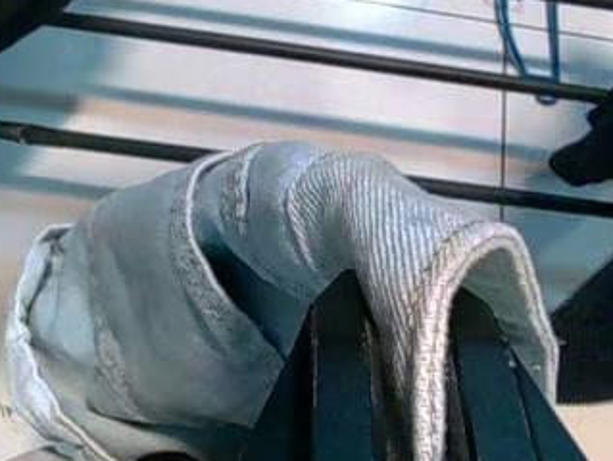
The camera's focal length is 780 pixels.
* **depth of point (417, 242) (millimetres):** 84
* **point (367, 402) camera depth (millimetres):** 75
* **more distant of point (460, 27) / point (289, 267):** point (460, 27)
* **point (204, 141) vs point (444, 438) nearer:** point (444, 438)
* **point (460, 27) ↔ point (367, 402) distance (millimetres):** 805
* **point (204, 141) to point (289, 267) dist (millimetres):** 674
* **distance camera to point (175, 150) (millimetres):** 658
